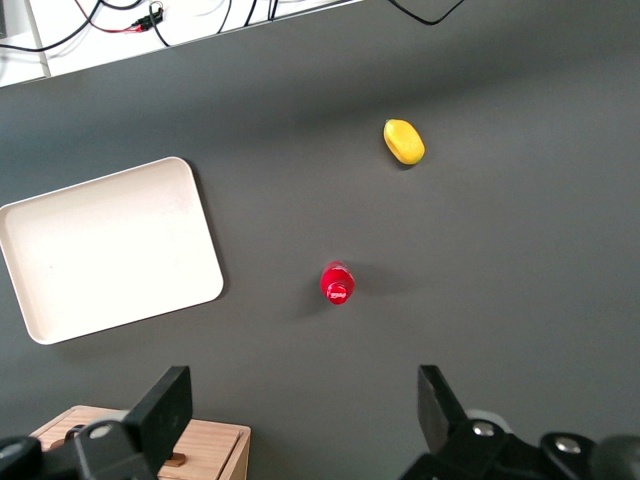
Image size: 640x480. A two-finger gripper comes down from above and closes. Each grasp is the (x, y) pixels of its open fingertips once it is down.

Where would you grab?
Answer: [[324, 269], [353, 303]]

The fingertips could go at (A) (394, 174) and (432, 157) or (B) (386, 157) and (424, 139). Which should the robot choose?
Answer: B

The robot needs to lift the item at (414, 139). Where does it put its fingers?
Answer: [[383, 152], [421, 134]]

